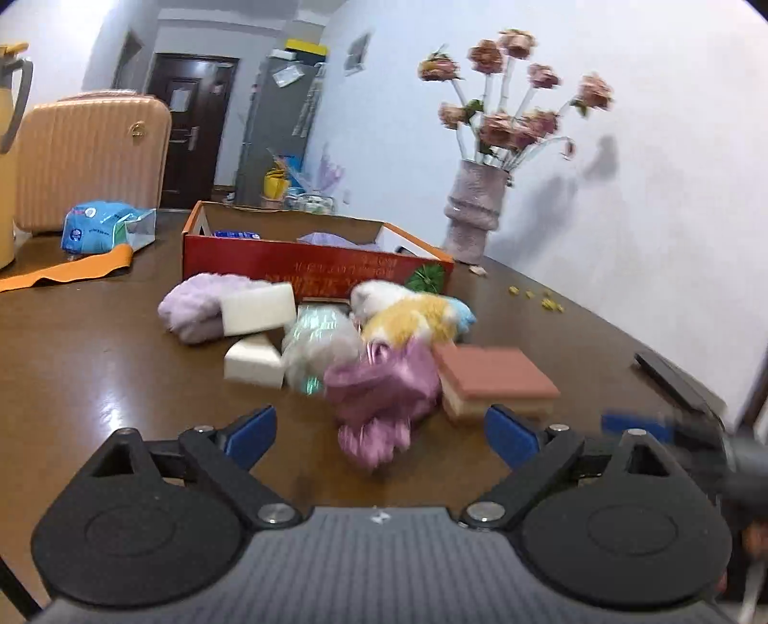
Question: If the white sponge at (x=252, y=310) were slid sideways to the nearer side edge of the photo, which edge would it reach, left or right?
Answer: left

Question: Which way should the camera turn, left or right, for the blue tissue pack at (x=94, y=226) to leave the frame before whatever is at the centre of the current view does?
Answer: right

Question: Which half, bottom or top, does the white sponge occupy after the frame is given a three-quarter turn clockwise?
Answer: bottom

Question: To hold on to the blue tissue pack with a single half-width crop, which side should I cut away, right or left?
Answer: right

